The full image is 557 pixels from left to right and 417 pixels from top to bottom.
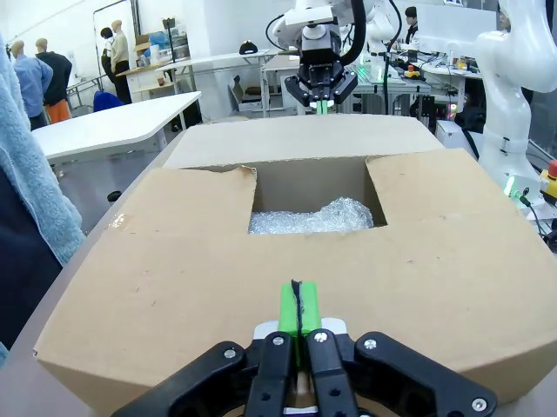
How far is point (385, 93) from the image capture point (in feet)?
6.036

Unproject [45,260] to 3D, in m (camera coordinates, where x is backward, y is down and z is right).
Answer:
(-0.357, 0.067, -0.325)

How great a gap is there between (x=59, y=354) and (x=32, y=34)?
230.15 inches

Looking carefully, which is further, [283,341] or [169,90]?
[169,90]

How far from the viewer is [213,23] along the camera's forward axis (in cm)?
328.1

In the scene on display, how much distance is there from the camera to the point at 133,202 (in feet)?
0.919

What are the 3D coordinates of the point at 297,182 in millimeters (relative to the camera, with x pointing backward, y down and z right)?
(-346, -33, 23)

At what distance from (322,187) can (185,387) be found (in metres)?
0.288

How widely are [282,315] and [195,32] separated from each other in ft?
12.959

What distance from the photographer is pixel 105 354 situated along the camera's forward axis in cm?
14.0

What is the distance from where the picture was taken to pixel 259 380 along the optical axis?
0.085 m

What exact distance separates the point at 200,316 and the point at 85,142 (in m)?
1.021

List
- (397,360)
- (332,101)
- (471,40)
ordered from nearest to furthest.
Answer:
(397,360)
(332,101)
(471,40)

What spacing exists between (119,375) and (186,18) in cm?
401.0

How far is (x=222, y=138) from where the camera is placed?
0.395m

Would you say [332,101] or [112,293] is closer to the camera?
[112,293]

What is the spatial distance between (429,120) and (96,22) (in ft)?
14.976

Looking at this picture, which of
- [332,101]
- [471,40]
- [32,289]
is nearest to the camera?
[32,289]

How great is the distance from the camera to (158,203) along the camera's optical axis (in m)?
0.278

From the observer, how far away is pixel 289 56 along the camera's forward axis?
2190 mm

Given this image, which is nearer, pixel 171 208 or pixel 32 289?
pixel 171 208

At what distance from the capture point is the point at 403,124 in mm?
400

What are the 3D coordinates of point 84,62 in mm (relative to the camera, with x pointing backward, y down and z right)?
(-3807, -2309, -2933)
